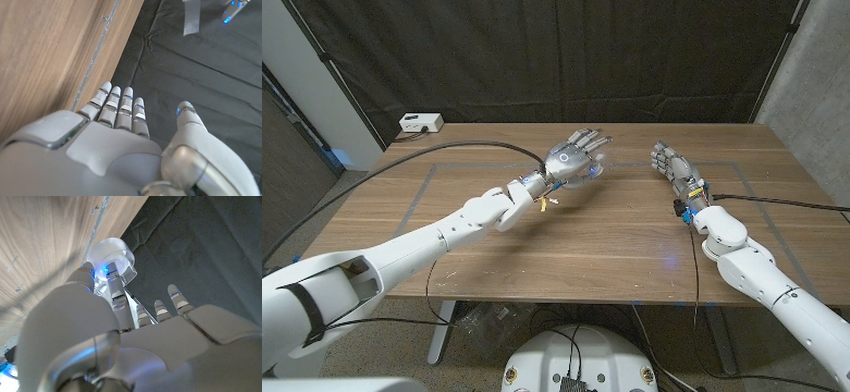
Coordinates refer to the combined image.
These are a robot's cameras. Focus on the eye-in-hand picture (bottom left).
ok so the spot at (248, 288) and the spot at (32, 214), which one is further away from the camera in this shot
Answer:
the spot at (248, 288)
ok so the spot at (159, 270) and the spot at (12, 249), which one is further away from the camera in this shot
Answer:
the spot at (159, 270)
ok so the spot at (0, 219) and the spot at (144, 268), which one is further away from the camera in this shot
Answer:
the spot at (144, 268)
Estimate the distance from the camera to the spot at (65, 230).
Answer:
around 235 millimeters
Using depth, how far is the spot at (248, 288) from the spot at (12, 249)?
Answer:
around 669 millimeters
